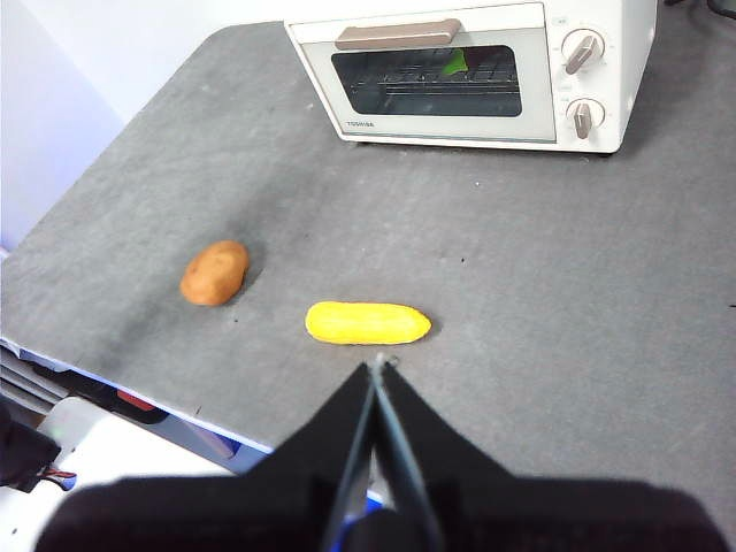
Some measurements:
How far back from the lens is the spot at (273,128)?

83.7 cm.

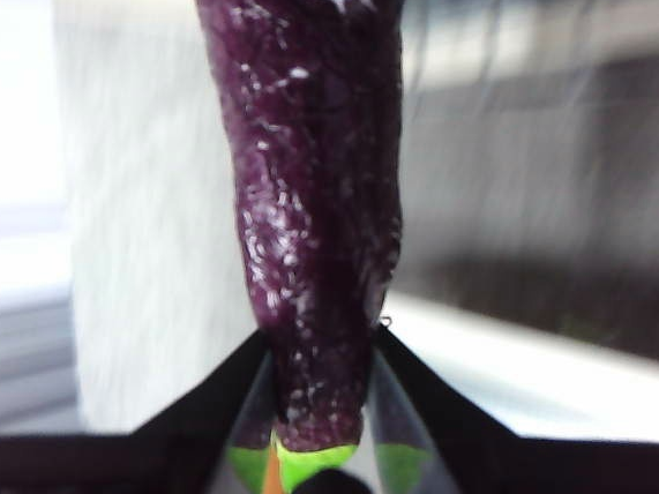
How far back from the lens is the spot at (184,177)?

45.0 cm.

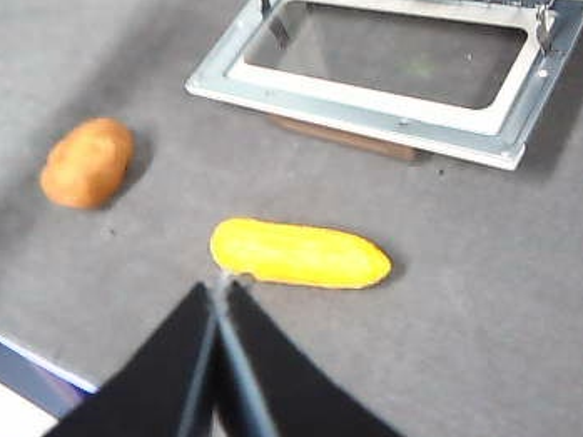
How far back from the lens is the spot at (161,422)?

8.5 cm.

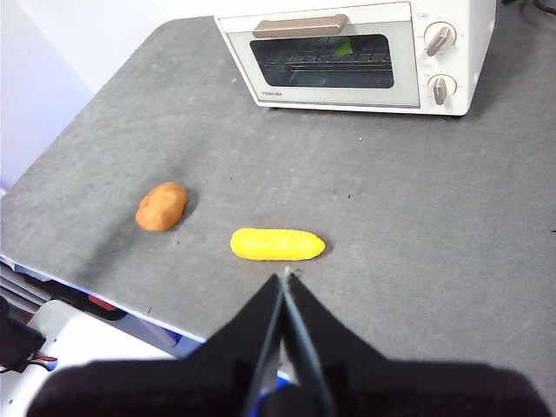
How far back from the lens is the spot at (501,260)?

44.3 cm.

